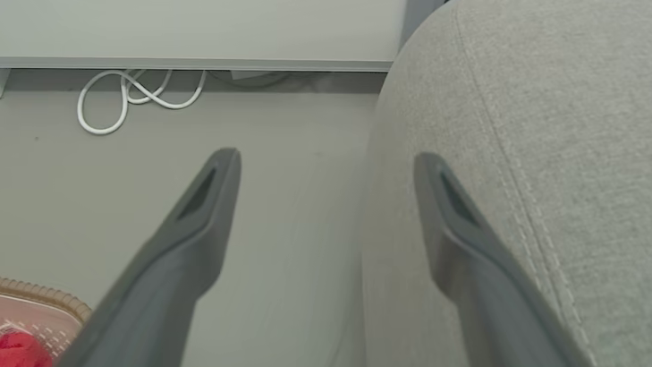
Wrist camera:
The spot at (272, 186) — depth in meters? Use a full sentence. The spot at (272, 186) has a depth from the camera of 0.607 meters.
What's the camera's distance to the spot at (6, 110) in meters? Use a full sentence. The range from the camera to the spot at (6, 110) is 0.685 meters.
Which lies at the greater depth: the spot at (16, 243) or the spot at (506, 288)? Use a full sentence. Comparing the spot at (506, 288) and the spot at (16, 243), the more distant object is the spot at (16, 243).
